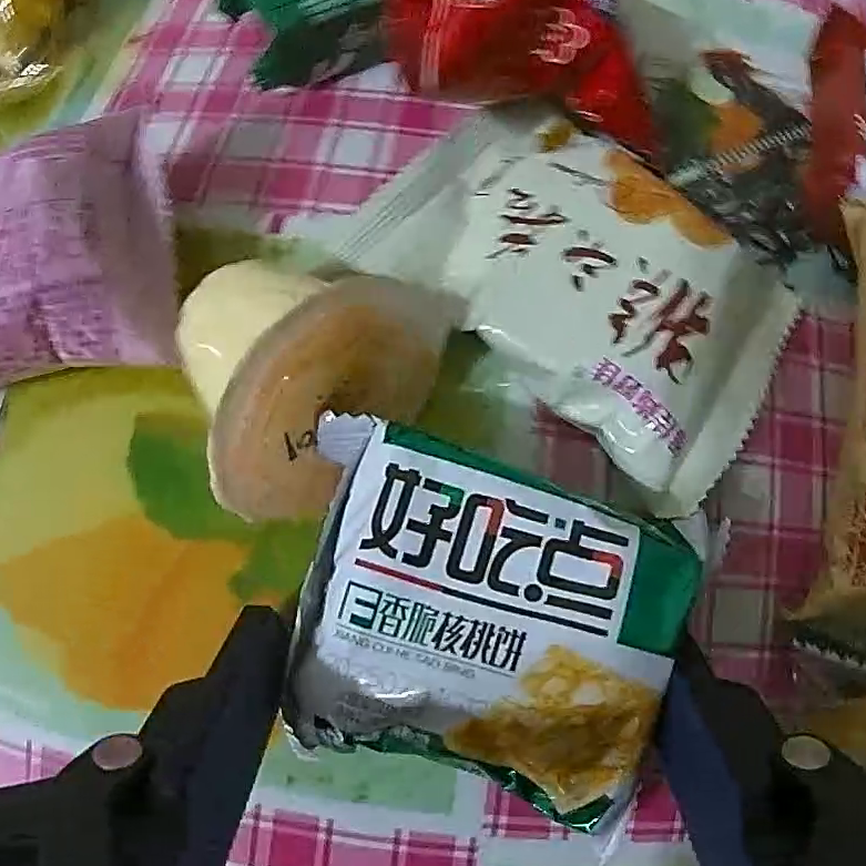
### Planning a pinch grasp on the green packet at [490, 622]: how wide is it? A rough figure will do.
6 centimeters

### What distance separates the green packet at [490, 622] from the camera? A rough figure will do.
10 centimeters

### the depth at the red packet at [502, 7]? A rough figure will do.
11 centimeters

